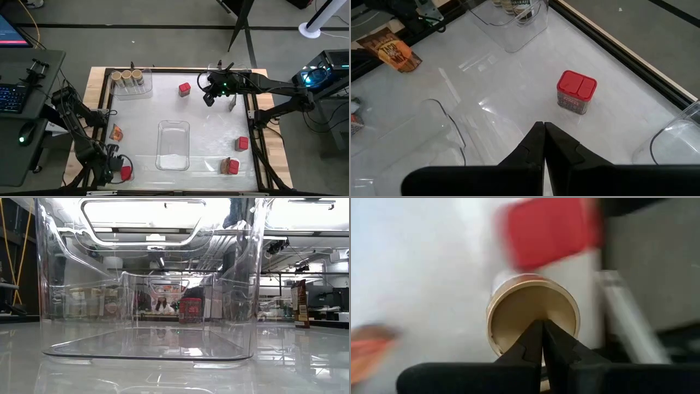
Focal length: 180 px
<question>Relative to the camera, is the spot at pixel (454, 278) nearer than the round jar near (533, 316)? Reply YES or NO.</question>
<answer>NO.</answer>
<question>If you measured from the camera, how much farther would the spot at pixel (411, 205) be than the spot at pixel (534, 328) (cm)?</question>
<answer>9 cm.</answer>
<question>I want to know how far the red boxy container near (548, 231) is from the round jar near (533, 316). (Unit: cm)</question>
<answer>11 cm.</answer>
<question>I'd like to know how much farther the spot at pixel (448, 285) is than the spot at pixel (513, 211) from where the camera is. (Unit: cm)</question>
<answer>3 cm.</answer>
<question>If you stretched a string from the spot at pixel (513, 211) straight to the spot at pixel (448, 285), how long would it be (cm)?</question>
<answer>11 cm.</answer>
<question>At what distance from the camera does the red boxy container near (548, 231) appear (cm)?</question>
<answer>18 cm.</answer>
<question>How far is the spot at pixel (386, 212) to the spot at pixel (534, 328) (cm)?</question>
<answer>20 cm.</answer>
